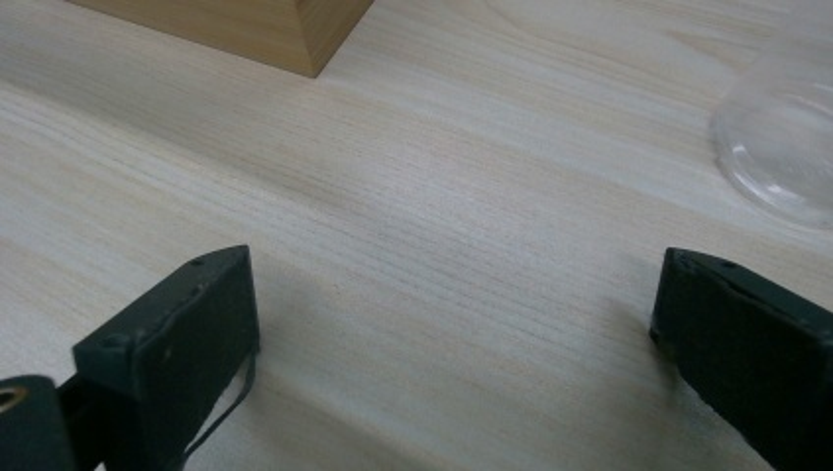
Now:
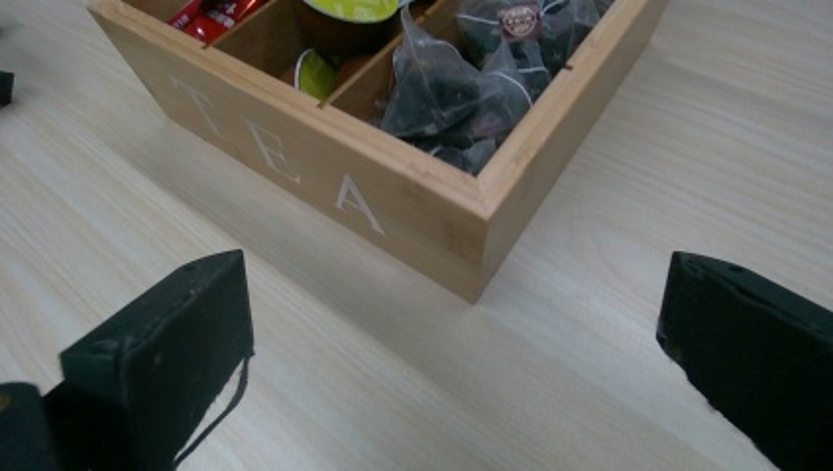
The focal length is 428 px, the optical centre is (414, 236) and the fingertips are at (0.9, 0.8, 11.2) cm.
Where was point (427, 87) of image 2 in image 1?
out of view
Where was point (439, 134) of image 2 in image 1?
out of view
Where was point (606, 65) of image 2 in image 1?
out of view
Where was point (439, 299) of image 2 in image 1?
[261, 78]
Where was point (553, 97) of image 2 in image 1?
out of view
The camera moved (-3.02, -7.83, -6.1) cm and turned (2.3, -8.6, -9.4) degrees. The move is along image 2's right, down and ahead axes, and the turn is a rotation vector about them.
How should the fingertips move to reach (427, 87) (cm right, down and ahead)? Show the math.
Same point in image 1: out of view, so can't triangulate
Estimated depth ≈ 16.9 cm
Right of the camera = (x - centre x) · depth / focal length = (427 - 414) · 16.9 / 428 = 0.5 cm
Down from the camera = (y - centre y) · depth / focal length = (87 - 236) · 16.9 / 428 = -5.9 cm
Offset = (right, down, depth) - fingertips = (0.5, -5.9, 16.9) - (0.9, 0.8, 11.2) = (-0.4, -6.7, 5.7) cm
Between the fingers? no
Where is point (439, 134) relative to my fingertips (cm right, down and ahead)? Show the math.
Same point in image 1: out of view, so can't triangulate
Estimated depth ≈ 18.3 cm
Right of the camera = (x - centre x) · depth / focal length = (439 - 414) · 18.3 / 428 = 1.1 cm
Down from the camera = (y - centre y) · depth / focal length = (134 - 236) · 18.3 / 428 = -4.4 cm
Offset = (right, down, depth) - fingertips = (1.1, -4.4, 18.3) - (0.9, 0.8, 11.2) = (0.2, -5.2, 7.1) cm
Between the fingers? no
